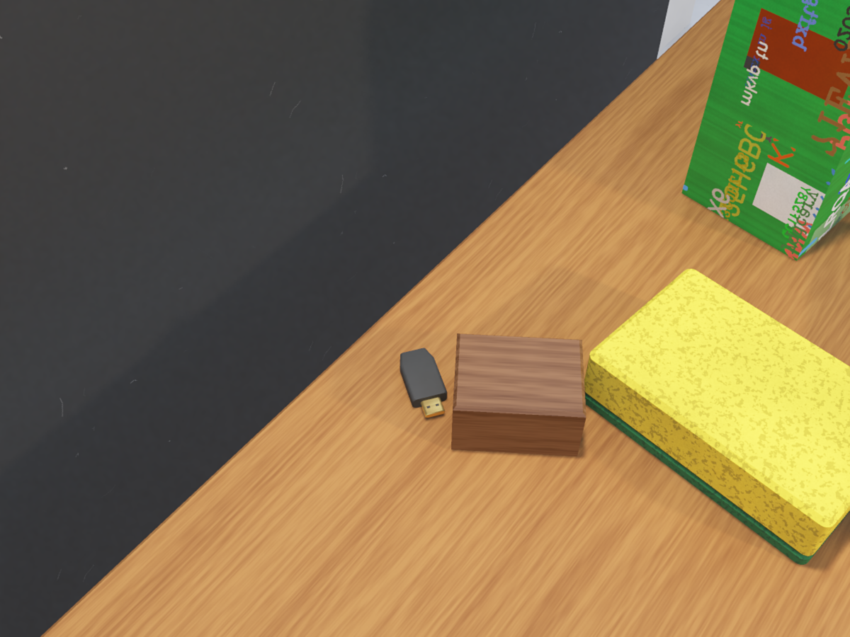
<question>What depth would a depth sensor at the camera report for the sponge @ (732, 409)? Use a full sentence.</question>
<answer>Relative to the camera, the sponge @ (732, 409) sits at a depth of 34.0 centimetres.</answer>
<question>How far is the block @ (518, 395) from me, looking through this camera? Use a full sentence.</question>
<answer>From the lens, the block @ (518, 395) is about 34.6 centimetres away.</answer>
<question>What depth would a depth sensor at the camera report for point (307, 442)? Use a full sentence.</question>
<answer>The distance from the camera to point (307, 442) is 36.8 centimetres.</answer>
<question>closer to camera: point (783, 552) or point (98, 512)? Use a full sentence.</question>
<answer>Checking point (783, 552) against point (98, 512), the one with less depth is point (783, 552).</answer>
<question>I'm wondering how far point (783, 552) is from the block @ (518, 395). Use a full sentence.</question>
<answer>The 3D distance between the block @ (518, 395) and point (783, 552) comes to 10.9 centimetres.</answer>
<question>Camera-to-plug @ (423, 381) range? Use a full sentence.</question>
<answer>Along the camera's viewing axis, the plug @ (423, 381) is 37.9 centimetres out.</answer>
<question>How far off is point (502, 610) from whoever took this picture? Use a full sentence.</question>
<answer>Point (502, 610) appears at a camera distance of 32.3 centimetres.</answer>
<question>Where along the depth axis is point (792, 185), counting from the camera? Use a full sentence.</question>
<answer>Judging by eye, point (792, 185) is 40.9 centimetres from the camera.</answer>
